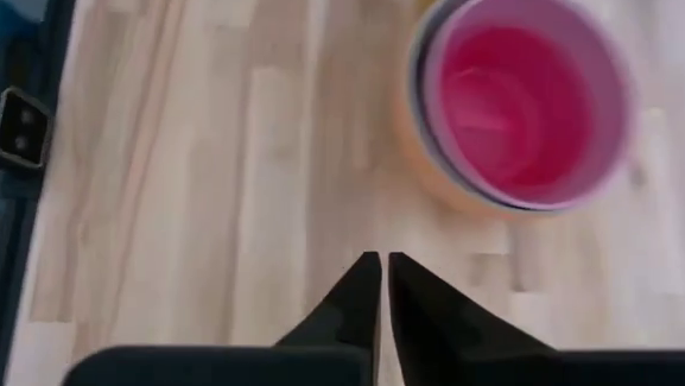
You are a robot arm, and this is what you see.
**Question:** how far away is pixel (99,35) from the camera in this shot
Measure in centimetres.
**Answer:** 30.7

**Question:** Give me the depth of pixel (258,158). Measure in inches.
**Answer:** 12.0

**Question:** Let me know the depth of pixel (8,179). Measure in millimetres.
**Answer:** 270

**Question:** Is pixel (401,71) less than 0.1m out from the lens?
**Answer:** No

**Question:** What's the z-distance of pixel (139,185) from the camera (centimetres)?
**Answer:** 28.7

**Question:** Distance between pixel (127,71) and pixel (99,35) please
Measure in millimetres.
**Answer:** 39

